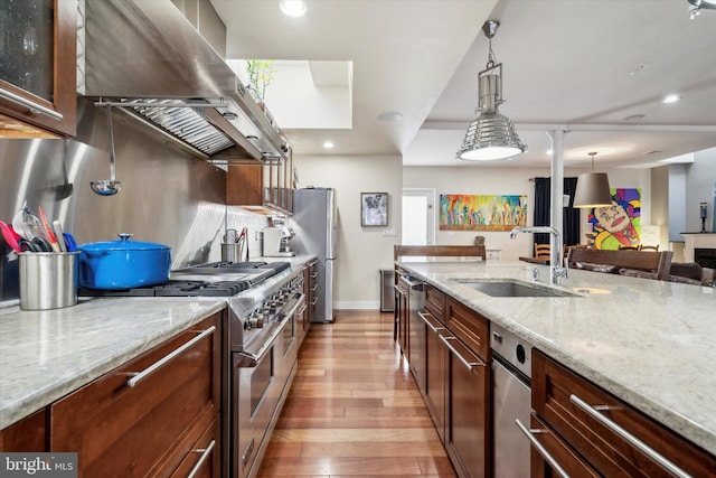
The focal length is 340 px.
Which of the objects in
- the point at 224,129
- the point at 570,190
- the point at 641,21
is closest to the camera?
the point at 224,129

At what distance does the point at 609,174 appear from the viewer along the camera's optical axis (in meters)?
7.33

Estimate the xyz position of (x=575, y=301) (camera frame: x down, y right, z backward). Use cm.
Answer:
(22, 76, -117)

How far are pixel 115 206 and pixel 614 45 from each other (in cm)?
360

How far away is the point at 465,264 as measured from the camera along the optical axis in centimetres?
289

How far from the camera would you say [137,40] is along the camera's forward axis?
4.11ft

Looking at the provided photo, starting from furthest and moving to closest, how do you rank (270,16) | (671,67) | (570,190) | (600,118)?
(570,190), (600,118), (671,67), (270,16)

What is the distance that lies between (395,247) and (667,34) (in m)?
2.68

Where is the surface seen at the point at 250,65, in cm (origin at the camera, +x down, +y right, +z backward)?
(-151, -94, -292)

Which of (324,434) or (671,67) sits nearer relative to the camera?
(324,434)

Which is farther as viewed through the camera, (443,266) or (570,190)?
(570,190)

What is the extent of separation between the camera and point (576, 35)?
2537 millimetres

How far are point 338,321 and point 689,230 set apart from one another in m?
7.37

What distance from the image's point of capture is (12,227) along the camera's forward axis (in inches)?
40.0

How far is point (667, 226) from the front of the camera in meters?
6.91

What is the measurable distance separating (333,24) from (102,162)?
4.80 feet

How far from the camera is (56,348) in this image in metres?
0.63

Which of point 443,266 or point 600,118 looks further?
point 600,118

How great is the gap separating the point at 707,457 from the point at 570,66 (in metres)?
3.50

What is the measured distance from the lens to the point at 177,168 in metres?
1.98

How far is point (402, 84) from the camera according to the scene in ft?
9.12

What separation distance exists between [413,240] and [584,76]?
4.39m

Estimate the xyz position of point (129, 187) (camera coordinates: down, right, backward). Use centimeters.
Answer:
(-24, -108, -158)
